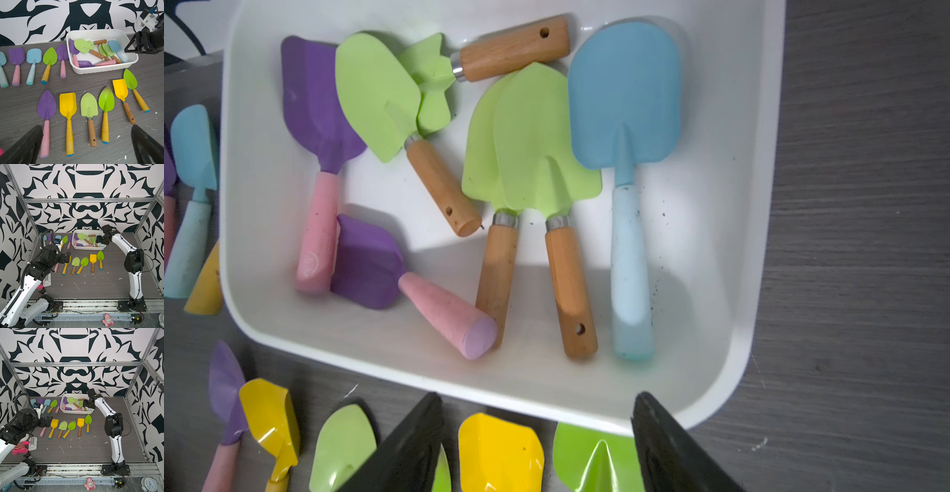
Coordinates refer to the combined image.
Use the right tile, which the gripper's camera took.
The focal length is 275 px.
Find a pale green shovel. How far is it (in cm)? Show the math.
Position in the image: (373, 92)
Edges: (337, 47), (479, 225)
Size in pixels = sqrt((479 - 337)**2 + (225 - 47)**2) = 228 px
True size ~ 17.2 cm
Distance from the camera = focal length * true size / size in pixels = 275 * 17.2 / 228 = 20.7 cm
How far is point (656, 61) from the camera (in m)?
0.164
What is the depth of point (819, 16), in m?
0.166
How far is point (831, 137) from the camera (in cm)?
16.6
